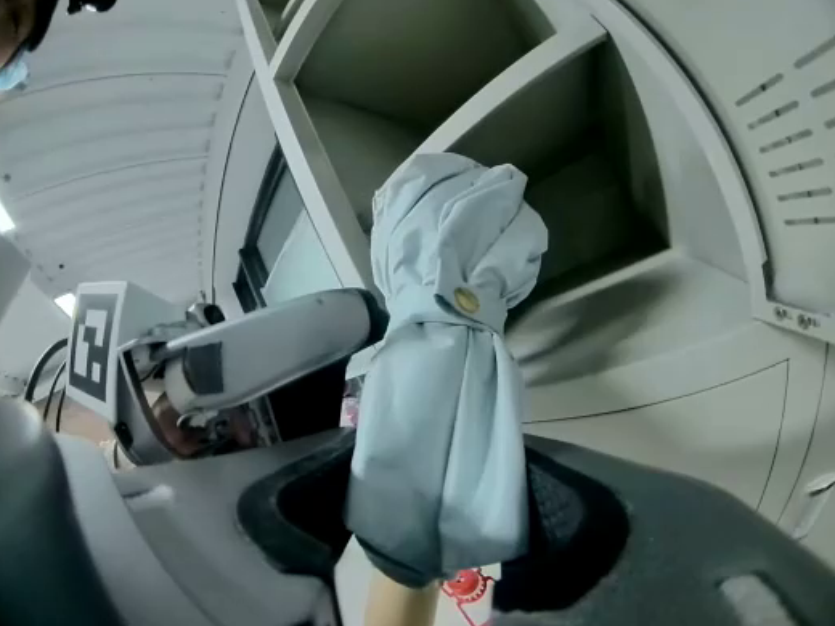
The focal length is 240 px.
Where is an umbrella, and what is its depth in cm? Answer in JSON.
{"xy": [437, 495], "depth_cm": 7.0}
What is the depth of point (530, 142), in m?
0.242
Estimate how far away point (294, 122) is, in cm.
20.1
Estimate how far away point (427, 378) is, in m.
0.080
